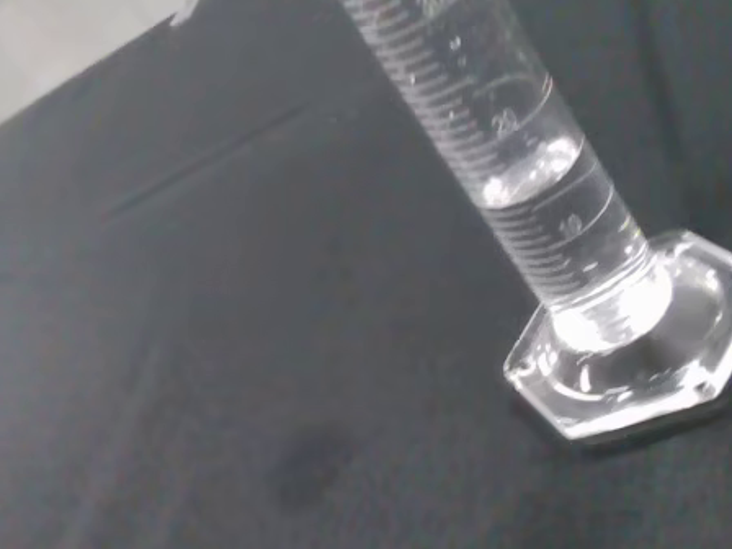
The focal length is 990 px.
Relative to the camera, the spot at pixel [151, 459] sits at a depth of 32.6 cm.
The cylinder seen at [507, 151] is at a depth of 20.3 cm.
In camera coordinates, the spot at pixel [371, 334] has a depth of 30.7 cm.
Looking through the camera, the spot at pixel [120, 458] is about 33.9 cm away.
In the comparison between the spot at pixel [440, 299] and the spot at pixel [111, 392], the closer to the camera is the spot at pixel [440, 299].
The camera is separated from the spot at pixel [236, 353] by 34.6 cm.
